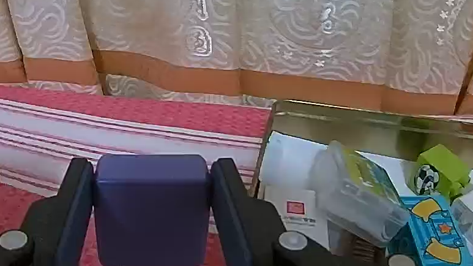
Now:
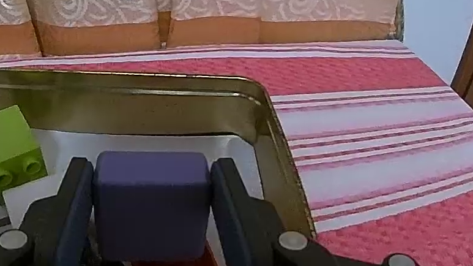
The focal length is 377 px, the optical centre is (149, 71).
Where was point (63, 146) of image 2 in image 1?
hidden
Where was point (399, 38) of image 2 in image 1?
out of view
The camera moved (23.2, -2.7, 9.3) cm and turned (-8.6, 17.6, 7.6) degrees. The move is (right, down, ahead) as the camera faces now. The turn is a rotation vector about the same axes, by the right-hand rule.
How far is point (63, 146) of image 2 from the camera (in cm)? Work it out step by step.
In image 1: hidden, so can't triangulate
Estimated depth ~ 22.0 cm
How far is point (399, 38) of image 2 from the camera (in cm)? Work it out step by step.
In image 1: out of view, so can't triangulate
Estimated depth ~ 35.9 cm
